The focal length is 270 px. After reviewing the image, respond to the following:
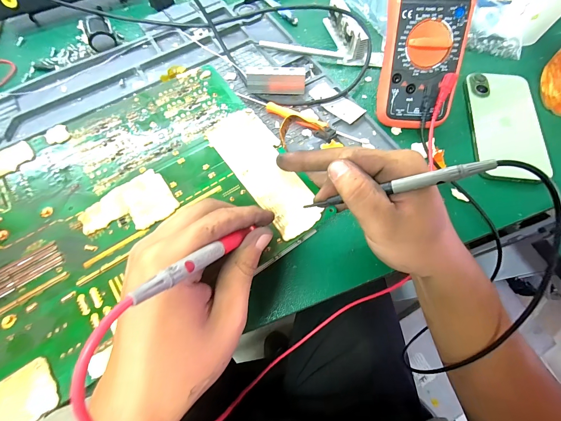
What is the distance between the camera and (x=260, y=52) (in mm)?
375

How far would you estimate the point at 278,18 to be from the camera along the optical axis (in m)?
0.399

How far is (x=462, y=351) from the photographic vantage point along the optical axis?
0.223 m

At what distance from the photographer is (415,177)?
0.557 ft

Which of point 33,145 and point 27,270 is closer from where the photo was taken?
point 27,270

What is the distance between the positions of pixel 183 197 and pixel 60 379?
0.453 feet

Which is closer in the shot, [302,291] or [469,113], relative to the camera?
[302,291]

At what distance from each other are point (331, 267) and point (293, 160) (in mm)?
111

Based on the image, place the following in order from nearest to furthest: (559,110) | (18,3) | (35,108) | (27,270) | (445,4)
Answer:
(27,270), (445,4), (559,110), (35,108), (18,3)

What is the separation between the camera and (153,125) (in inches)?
9.90

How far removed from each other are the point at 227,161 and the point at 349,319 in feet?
1.107

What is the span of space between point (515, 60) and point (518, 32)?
0.112 ft

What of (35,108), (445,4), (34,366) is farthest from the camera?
(35,108)

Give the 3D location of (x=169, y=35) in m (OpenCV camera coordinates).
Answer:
(-0.161, -0.253, 0.393)

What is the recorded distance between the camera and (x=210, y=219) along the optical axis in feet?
0.489

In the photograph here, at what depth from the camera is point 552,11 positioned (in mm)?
329

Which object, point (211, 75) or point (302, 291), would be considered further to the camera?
point (211, 75)

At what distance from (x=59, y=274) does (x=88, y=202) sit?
5.8 cm

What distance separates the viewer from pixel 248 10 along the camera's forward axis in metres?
0.403

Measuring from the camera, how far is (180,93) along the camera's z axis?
267mm

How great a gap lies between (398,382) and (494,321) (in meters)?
0.266

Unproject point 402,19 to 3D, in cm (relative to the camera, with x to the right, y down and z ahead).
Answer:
(12.3, -19.3, 27.4)

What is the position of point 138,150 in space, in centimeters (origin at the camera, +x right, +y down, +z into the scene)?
(-12.4, -5.2, 23.8)
